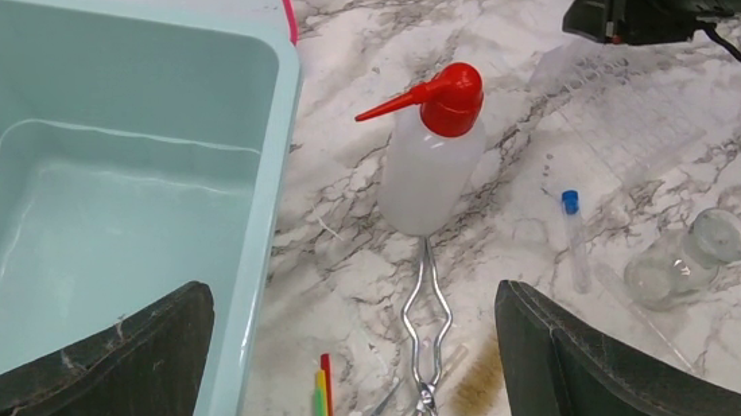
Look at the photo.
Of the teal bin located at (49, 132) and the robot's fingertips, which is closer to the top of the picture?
the teal bin located at (49, 132)

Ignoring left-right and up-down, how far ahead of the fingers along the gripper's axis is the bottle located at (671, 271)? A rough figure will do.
0.14 m

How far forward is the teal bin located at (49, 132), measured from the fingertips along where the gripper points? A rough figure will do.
0.22 m

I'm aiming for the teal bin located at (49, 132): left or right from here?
left

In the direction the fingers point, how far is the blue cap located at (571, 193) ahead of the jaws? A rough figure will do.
0.24 m

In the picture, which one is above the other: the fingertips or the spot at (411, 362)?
the fingertips

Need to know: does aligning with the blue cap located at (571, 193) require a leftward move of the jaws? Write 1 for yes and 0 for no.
0

